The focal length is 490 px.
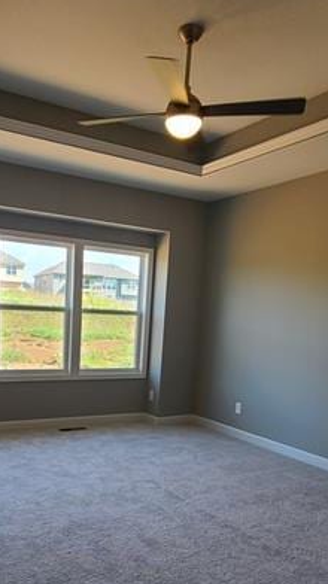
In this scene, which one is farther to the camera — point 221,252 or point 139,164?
point 221,252

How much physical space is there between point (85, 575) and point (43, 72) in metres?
3.46

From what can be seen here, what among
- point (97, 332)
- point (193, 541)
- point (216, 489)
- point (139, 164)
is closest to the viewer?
point (193, 541)

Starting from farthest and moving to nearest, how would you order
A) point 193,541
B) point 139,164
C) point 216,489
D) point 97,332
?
point 97,332 > point 139,164 > point 216,489 > point 193,541

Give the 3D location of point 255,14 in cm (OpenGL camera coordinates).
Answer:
(48, 149, -321)

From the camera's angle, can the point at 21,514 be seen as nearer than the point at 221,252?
Yes

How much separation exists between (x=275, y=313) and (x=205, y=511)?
8.51ft

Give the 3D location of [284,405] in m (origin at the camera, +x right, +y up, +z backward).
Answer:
(1.23, -1.21, -5.13)

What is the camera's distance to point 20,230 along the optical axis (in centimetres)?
527

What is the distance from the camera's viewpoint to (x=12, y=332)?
522 cm

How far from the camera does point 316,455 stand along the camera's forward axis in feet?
15.5

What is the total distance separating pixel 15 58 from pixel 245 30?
5.03ft

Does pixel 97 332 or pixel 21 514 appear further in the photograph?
pixel 97 332

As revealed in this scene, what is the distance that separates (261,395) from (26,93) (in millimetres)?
3654

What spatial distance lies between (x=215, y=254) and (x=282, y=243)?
1.01 m

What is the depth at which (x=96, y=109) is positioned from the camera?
456cm

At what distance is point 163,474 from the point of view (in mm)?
4046

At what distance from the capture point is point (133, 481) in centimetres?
379

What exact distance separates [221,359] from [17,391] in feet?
8.02

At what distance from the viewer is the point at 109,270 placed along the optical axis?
598 cm

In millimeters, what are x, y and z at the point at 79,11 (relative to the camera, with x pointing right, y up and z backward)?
(-506, 1552, -3150)

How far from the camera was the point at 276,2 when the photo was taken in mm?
3109

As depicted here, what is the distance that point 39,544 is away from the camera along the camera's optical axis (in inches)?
102
